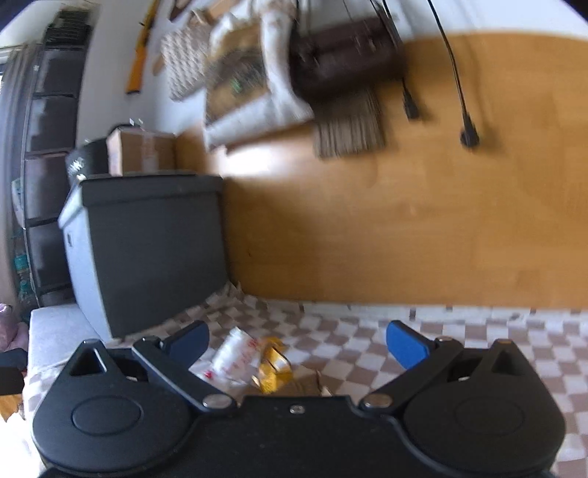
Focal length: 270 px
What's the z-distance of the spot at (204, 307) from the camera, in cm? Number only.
62.8
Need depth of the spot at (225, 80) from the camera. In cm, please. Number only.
44.5
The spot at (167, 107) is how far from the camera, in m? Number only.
0.851
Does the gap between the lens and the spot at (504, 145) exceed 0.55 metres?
no
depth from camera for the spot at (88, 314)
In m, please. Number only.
0.597
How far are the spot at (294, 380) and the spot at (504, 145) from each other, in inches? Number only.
18.4
